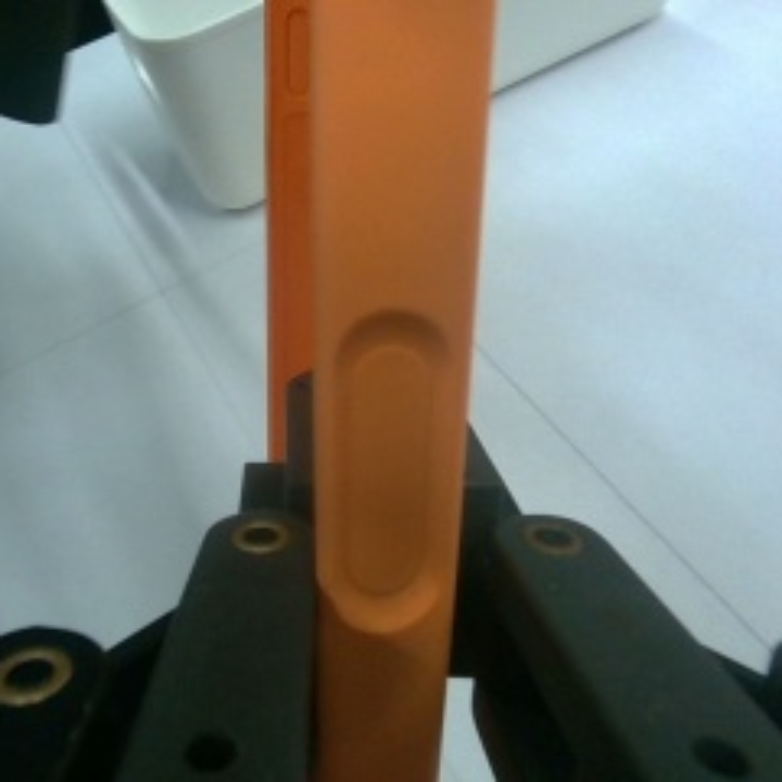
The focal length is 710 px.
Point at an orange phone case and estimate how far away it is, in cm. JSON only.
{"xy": [399, 50], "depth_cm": 5.3}
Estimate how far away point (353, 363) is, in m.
0.062
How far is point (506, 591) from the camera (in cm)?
7.1
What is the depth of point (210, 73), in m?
0.276
